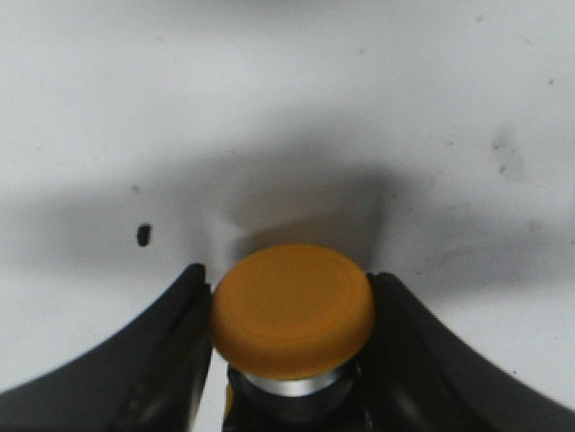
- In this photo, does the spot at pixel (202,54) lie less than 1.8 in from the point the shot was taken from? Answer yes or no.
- no
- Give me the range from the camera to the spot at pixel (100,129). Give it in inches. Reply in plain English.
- Along the camera's viewing axis, the spot at pixel (100,129) is 4.2 in out.
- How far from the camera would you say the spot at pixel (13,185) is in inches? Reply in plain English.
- In camera coordinates, the spot at pixel (13,185) has a depth of 4.5 in.
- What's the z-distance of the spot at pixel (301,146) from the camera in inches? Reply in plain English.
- The camera is separated from the spot at pixel (301,146) by 4.4 in.
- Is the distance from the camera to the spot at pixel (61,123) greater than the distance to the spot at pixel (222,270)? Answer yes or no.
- no
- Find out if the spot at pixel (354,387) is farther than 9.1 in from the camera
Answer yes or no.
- no
